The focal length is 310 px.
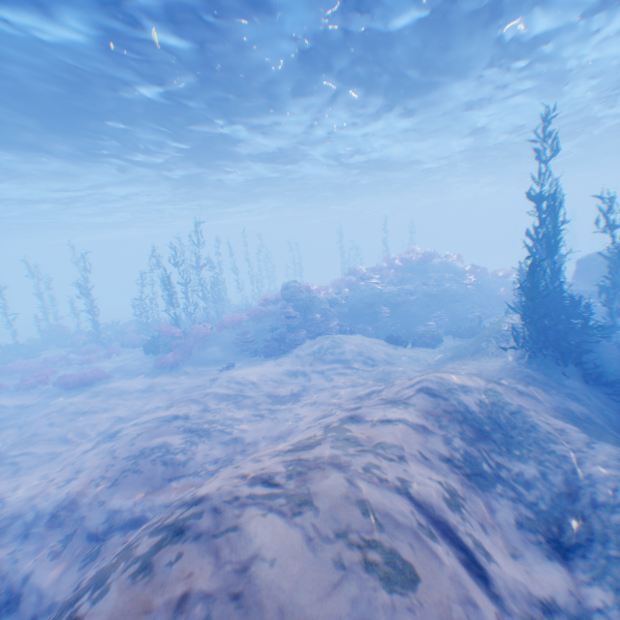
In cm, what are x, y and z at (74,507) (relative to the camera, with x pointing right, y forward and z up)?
(-452, 594, -378)

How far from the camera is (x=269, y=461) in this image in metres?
3.73

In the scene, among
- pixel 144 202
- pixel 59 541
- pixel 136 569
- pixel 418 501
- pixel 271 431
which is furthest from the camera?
pixel 144 202

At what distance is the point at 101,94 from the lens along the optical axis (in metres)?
12.8

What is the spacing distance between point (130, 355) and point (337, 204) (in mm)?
42195

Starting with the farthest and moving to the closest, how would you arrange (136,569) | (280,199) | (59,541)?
(280,199)
(59,541)
(136,569)

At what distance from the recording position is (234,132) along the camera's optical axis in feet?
59.5

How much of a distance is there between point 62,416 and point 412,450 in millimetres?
13648

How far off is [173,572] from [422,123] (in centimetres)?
2413

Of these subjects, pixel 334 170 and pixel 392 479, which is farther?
pixel 334 170

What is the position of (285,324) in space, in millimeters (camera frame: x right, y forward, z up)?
(-1319, 16547, -750)

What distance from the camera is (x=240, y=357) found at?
17.0 m

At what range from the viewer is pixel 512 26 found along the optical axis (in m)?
11.5

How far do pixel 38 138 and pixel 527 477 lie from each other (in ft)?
77.9

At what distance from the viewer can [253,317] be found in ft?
63.5

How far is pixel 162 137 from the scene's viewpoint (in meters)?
17.7

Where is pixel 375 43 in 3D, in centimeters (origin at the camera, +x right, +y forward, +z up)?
(243, 1152, 992)

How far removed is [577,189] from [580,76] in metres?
75.5

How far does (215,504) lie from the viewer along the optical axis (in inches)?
110

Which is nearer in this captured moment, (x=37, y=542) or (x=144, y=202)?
(x=37, y=542)

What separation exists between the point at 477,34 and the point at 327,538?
1648 centimetres

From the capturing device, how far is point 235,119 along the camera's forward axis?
1652cm

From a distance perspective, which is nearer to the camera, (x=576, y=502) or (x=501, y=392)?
(x=576, y=502)
